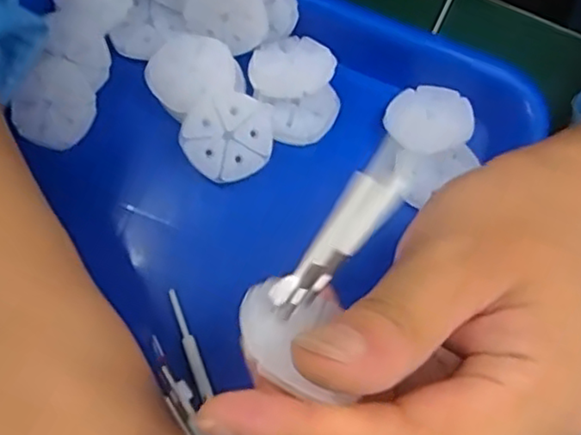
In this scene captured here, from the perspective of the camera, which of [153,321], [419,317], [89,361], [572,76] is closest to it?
[419,317]

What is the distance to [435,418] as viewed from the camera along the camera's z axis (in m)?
0.151

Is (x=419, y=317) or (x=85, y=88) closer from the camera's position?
(x=419, y=317)

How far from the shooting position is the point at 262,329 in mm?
164

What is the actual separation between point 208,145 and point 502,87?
134 mm

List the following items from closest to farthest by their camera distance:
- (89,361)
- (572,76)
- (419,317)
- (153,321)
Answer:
(419,317)
(89,361)
(153,321)
(572,76)

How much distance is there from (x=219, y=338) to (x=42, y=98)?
0.128m

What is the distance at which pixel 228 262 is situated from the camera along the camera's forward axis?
0.931 feet

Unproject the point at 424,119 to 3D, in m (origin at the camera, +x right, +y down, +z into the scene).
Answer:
(0.060, -0.044, 0.288)

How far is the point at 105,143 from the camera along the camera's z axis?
0.289 meters

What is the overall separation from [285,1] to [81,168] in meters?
0.115

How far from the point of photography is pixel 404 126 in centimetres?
28.9

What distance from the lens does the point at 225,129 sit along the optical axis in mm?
281

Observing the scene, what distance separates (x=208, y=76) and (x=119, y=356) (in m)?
0.140

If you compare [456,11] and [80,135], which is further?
[456,11]

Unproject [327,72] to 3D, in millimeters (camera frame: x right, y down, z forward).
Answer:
(16, -64, 288)

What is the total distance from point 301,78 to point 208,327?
0.115 m

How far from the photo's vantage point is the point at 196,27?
0.300 meters

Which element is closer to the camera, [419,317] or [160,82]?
[419,317]

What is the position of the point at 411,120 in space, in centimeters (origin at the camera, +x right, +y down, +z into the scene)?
(5.4, -4.3, 29.0)

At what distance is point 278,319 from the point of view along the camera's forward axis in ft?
0.545

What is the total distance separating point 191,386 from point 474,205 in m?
0.140

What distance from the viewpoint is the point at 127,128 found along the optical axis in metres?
0.292
